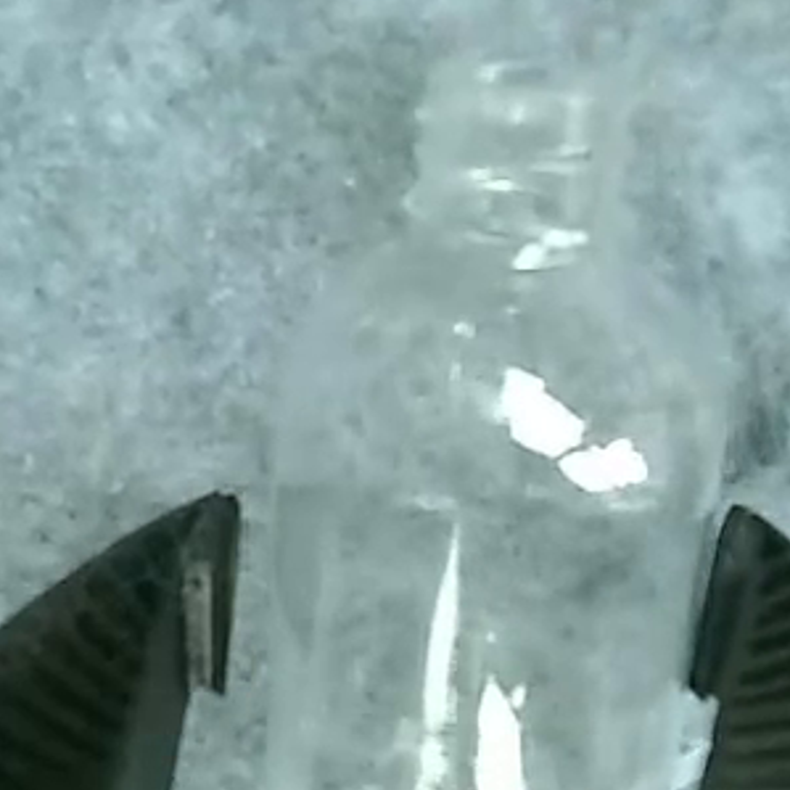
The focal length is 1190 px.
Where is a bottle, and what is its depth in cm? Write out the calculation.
Pixel: (500, 442)
Edges: (274, 502), (712, 509)
Apparent size = √((712 - 274)² + (509 - 502)²) = 438 px
Actual size ≈ 4.7 cm
Depth = focal length × actual size / apparent size = 1190 × 4.7 / 438 = 12.8 cm
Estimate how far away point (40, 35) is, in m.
0.117
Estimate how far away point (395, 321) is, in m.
0.121
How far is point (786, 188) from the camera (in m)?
0.121
